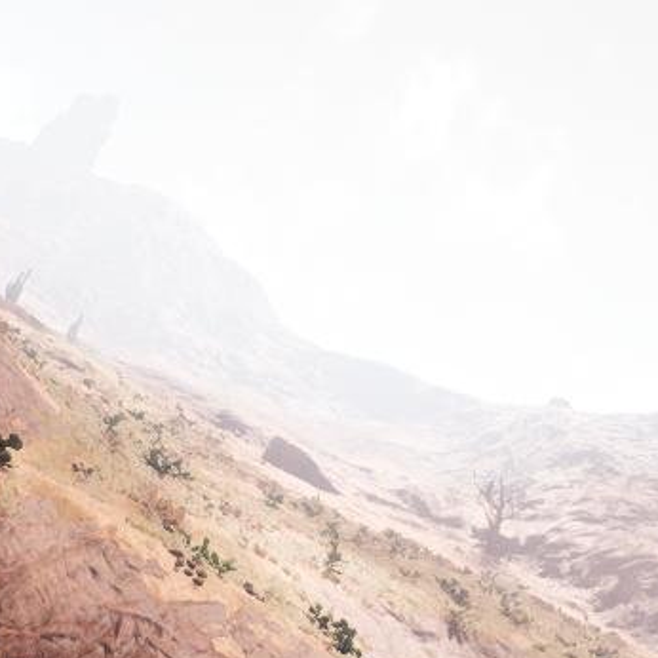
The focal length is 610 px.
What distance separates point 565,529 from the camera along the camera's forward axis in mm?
60073

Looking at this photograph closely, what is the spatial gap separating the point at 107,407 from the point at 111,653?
2544cm

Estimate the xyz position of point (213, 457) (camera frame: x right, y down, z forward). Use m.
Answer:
(-7.24, 7.47, 37.77)

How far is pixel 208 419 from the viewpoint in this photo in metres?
59.9

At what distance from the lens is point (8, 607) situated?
7.22 meters

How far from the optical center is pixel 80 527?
878 centimetres

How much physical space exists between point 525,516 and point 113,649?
207 feet

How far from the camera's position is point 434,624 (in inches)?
804

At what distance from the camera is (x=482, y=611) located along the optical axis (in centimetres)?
2425

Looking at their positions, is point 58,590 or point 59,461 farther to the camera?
point 59,461

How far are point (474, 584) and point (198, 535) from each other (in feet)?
74.7

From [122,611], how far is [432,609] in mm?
15228

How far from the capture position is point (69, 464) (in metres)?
12.3

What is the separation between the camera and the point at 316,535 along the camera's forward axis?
24018 mm

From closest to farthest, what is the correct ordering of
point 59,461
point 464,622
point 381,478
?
point 59,461, point 464,622, point 381,478

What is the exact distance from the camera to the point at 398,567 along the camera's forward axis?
85.8 ft

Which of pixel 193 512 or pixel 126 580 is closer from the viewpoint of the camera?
pixel 126 580

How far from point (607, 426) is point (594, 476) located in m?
19.9

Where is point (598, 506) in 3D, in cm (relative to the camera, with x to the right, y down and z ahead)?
(2349, 1526, 6443)

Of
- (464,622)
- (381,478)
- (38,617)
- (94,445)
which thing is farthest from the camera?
(381,478)

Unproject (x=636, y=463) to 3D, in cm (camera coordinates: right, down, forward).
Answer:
(3186, 1331, 7604)

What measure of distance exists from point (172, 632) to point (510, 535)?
57.8 meters

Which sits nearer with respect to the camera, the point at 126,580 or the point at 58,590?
the point at 58,590
